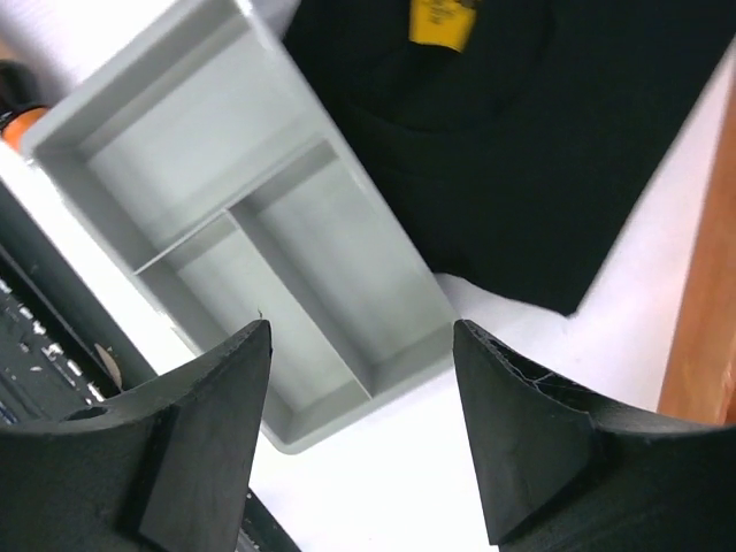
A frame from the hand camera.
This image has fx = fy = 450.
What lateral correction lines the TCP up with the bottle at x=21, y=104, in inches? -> Left: 7.1in
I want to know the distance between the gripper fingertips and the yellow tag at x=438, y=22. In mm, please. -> 164mm
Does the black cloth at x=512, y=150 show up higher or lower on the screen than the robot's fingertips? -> Higher
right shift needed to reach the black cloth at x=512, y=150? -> Yes
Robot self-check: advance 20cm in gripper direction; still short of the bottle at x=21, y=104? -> No
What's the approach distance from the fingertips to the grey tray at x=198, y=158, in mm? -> 142mm
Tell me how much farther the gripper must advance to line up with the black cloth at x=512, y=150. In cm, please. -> 12.0cm
